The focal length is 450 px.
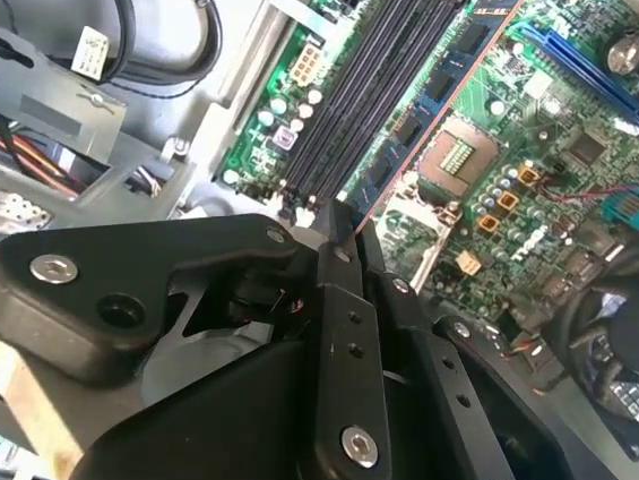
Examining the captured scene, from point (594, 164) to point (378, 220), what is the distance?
139mm

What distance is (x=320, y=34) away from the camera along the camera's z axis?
0.214 m

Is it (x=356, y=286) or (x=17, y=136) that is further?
(x=17, y=136)

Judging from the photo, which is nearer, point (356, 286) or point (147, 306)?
point (147, 306)

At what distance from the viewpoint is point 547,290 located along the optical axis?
12.41 inches

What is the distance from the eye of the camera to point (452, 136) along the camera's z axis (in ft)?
0.855

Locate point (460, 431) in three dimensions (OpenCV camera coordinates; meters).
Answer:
(0.023, 0.031, 0.070)

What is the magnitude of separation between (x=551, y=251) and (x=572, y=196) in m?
0.042

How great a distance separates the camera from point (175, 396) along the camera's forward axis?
6.6 centimetres

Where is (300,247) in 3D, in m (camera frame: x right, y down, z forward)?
(-0.005, 0.002, 0.119)

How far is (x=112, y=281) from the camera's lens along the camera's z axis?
7.2 centimetres

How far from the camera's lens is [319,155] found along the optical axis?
258 mm

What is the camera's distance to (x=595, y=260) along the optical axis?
0.973 feet

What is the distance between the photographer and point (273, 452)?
6.4 centimetres

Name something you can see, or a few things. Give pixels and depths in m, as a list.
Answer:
- ram (433, 91): 0.152 m
- socket (452, 154): 0.267 m

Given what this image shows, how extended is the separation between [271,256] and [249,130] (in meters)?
0.165

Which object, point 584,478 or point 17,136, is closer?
point 584,478

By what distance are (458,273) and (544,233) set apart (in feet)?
0.205
